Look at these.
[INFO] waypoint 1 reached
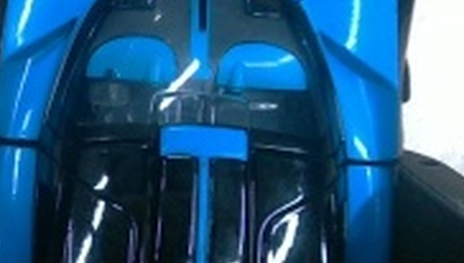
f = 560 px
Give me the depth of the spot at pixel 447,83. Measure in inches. around 4.8 inches
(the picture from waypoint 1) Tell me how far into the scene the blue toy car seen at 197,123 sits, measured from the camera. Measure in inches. around 2.9 inches
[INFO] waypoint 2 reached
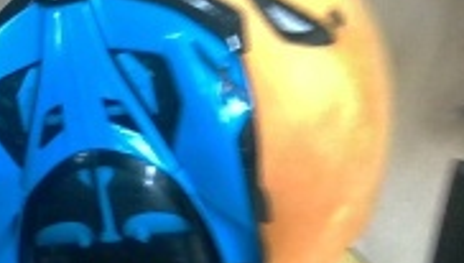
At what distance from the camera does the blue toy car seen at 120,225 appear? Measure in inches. around 4.2 inches
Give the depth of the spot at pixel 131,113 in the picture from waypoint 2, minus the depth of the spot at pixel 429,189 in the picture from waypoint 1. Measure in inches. 1.0 inches
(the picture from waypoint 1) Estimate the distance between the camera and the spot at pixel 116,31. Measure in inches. around 3.0 inches
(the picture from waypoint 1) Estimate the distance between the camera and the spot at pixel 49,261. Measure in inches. around 2.8 inches
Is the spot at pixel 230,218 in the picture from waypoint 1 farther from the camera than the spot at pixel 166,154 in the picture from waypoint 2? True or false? false
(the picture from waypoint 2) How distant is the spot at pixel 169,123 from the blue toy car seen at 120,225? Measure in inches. around 0.9 inches
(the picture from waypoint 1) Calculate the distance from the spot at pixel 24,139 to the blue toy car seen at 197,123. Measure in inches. around 1.0 inches
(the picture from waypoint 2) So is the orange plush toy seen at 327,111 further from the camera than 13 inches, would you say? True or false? false
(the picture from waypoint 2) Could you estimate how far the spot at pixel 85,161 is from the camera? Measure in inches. around 4.1 inches
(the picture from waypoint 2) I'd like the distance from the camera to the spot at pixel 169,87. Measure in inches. around 4.1 inches
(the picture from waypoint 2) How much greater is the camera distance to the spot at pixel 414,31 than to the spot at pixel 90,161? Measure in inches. around 6.5 inches
